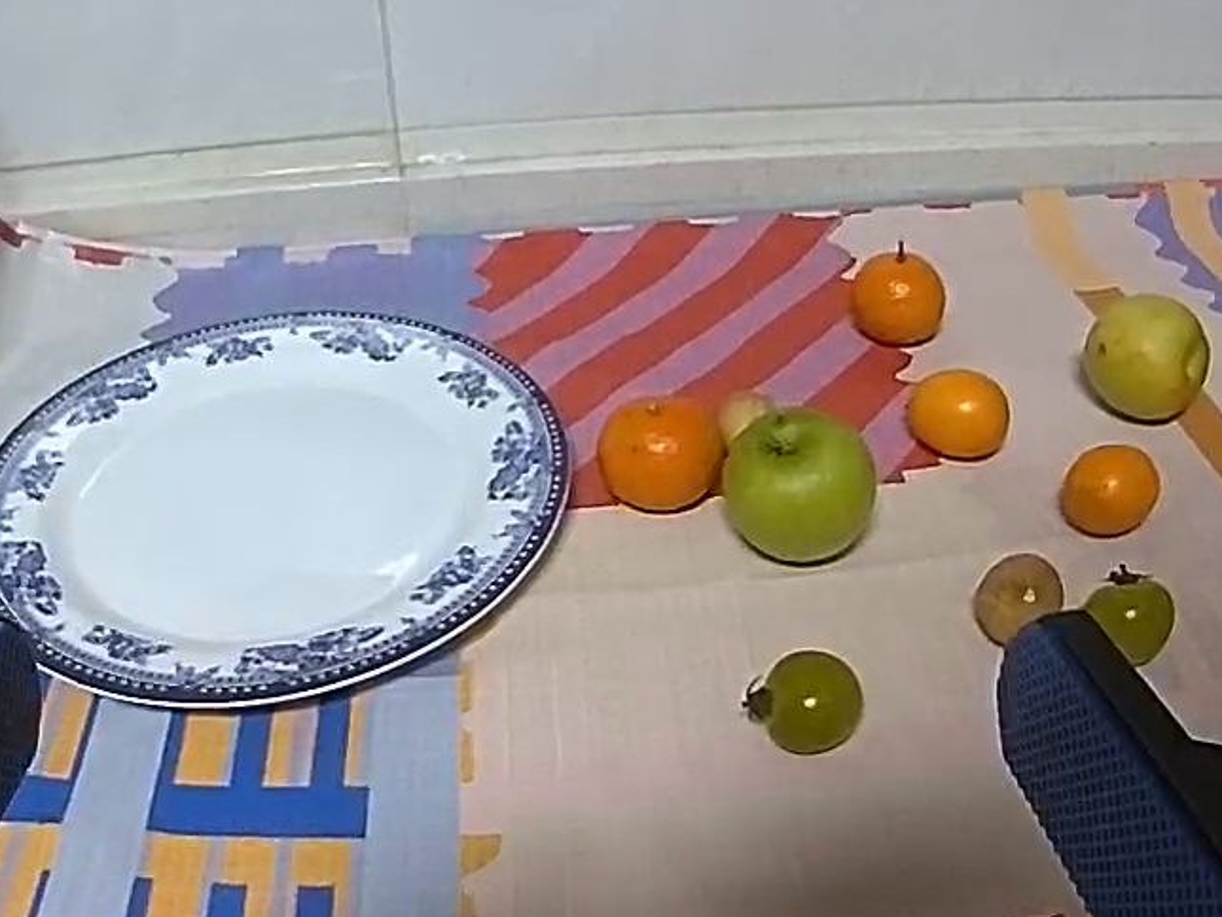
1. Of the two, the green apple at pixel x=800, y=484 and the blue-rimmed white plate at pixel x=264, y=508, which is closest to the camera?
The green apple.
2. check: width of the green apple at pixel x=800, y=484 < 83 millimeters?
Yes.
